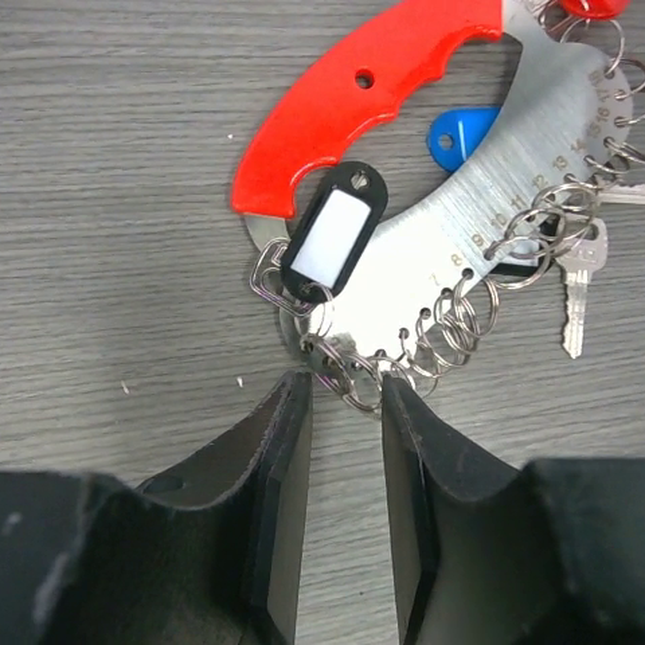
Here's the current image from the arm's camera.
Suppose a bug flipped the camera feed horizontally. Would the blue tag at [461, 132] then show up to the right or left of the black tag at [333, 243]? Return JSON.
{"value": "left"}
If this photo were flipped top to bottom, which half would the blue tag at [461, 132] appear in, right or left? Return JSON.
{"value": "right"}
